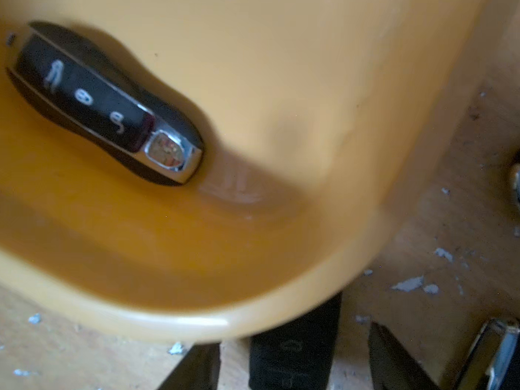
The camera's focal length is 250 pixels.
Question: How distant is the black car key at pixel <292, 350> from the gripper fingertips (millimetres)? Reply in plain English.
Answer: The black car key at pixel <292, 350> lies roughly 4 mm from the fingertips.

